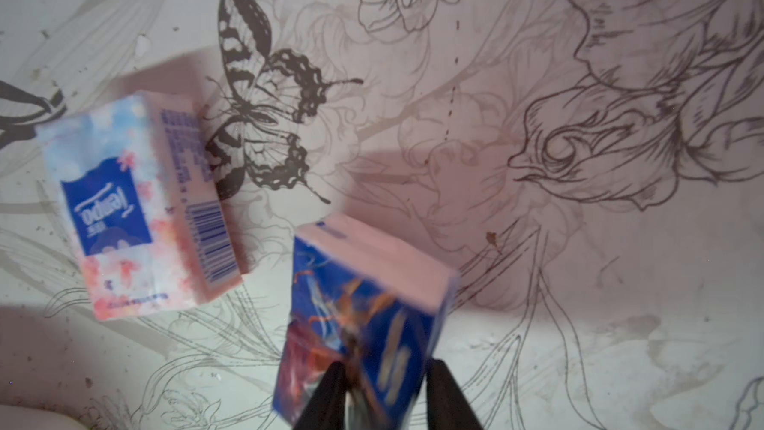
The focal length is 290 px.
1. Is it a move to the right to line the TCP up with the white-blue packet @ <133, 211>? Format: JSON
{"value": false}
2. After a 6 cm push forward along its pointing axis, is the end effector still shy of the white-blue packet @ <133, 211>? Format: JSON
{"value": false}
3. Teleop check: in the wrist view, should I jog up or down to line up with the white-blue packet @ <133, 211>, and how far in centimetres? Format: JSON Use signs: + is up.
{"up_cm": 4.3}
